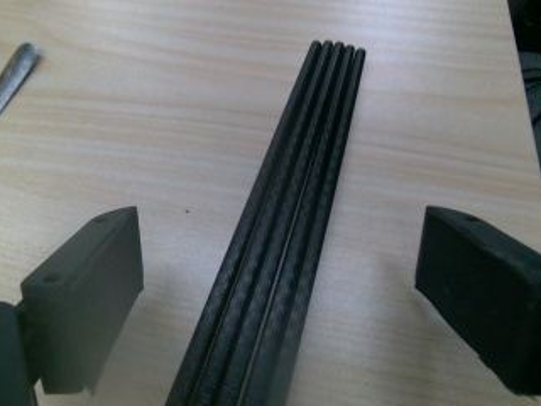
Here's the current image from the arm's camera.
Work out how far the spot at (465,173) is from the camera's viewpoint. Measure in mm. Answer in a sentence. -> It's roughly 131 millimetres from the lens.
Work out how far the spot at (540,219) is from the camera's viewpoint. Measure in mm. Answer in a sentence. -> It's roughly 124 millimetres from the lens.
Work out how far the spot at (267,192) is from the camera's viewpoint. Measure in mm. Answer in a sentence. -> It's roughly 123 millimetres from the lens.
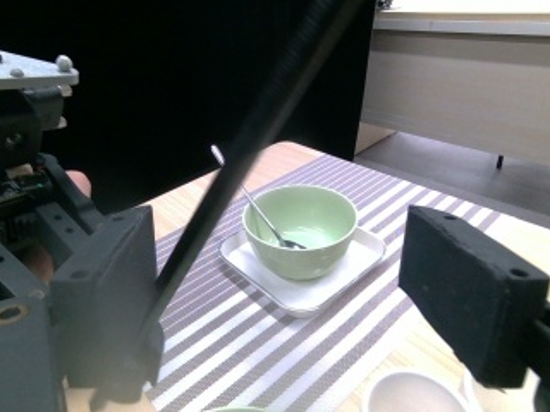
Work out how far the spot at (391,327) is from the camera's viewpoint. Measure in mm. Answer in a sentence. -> It's roughly 356 millimetres from the lens.
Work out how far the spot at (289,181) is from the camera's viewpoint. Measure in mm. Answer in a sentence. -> It's roughly 601 millimetres from the lens.
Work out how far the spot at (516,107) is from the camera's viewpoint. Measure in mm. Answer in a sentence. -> It's roughly 1386 millimetres from the lens.
